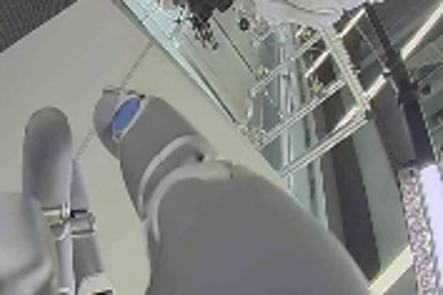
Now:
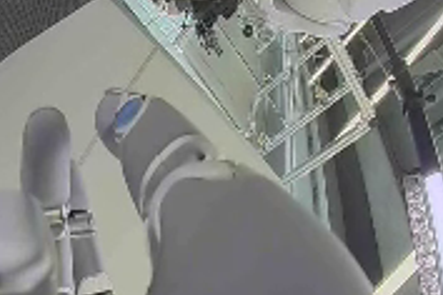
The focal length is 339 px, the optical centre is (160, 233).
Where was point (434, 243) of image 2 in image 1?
[429, 234]
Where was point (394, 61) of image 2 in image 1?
[389, 53]
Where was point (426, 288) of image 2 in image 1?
[422, 279]
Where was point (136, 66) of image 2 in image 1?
[131, 61]
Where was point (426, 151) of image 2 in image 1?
[421, 143]
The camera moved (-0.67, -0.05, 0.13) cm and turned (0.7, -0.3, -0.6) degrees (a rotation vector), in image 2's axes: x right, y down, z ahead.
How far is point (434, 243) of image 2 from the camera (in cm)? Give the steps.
Same point in image 1: (429, 234)
Lens distortion: too large to triangulate
Depth by eye ≈ 53.3 cm
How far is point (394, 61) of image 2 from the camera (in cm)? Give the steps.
Same point in image 1: (389, 53)
Lens distortion: too large to triangulate
Depth by eye ≈ 62.3 cm
